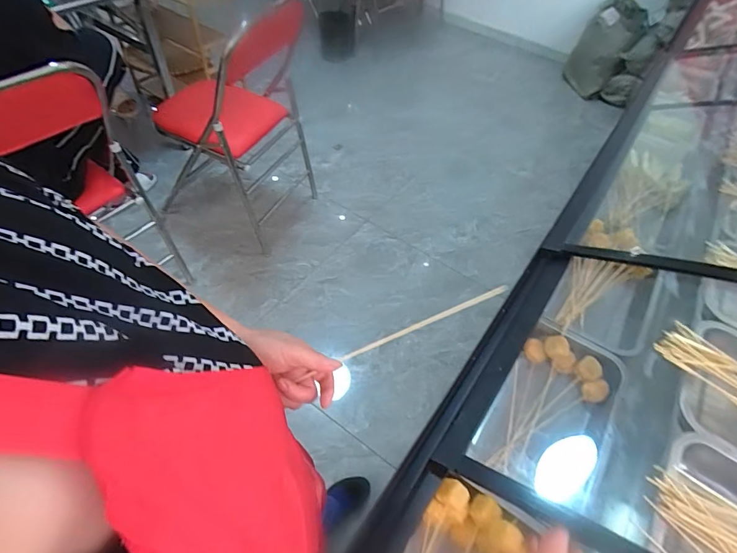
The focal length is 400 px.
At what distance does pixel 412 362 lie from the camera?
4.833ft

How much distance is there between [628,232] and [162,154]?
2075mm

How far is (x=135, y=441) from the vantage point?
18.9 centimetres

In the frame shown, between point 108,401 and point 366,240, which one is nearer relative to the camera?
point 108,401

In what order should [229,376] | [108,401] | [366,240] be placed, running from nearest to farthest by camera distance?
[108,401] < [229,376] < [366,240]

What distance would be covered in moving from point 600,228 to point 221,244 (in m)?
1.506

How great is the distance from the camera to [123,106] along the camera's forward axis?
1894mm

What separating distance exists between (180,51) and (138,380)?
228.2 centimetres

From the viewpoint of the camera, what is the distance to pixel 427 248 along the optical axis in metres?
1.826

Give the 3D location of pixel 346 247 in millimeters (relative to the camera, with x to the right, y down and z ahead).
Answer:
(-98, -131, 1795)

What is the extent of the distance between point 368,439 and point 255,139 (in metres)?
1.414

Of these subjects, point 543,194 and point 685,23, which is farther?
point 543,194

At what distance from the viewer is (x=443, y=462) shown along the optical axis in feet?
1.448

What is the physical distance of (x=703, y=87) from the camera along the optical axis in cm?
119.6

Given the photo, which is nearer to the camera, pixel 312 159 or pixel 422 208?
pixel 422 208

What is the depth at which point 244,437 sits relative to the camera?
250 millimetres

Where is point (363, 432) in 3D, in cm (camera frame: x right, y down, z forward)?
(-1.5, 50.2, 129.7)

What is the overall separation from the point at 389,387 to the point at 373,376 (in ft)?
0.235

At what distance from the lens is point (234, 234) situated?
1807 millimetres

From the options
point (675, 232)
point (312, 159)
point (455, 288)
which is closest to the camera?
point (675, 232)

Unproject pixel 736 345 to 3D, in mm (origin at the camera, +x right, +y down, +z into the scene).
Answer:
(535, 100, 587)

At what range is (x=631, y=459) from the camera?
630 millimetres

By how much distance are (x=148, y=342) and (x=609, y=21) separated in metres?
2.717
